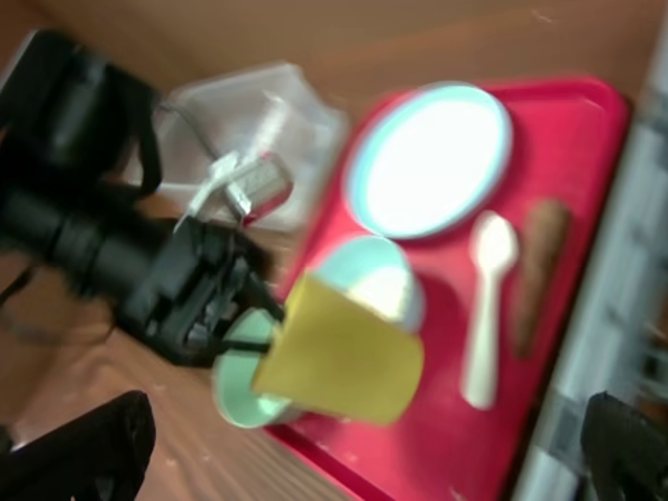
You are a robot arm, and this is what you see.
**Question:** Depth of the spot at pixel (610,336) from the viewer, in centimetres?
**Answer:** Roughly 24.2 cm

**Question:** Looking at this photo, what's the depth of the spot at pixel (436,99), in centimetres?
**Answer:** Roughly 49.3 cm

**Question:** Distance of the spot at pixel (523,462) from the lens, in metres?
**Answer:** Roughly 0.303 m

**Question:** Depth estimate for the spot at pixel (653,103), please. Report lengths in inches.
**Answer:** Roughly 10.0 in

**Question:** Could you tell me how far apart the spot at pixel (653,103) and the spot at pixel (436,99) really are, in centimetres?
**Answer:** Roughly 26.3 cm

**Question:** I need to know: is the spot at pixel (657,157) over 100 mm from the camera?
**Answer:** Yes

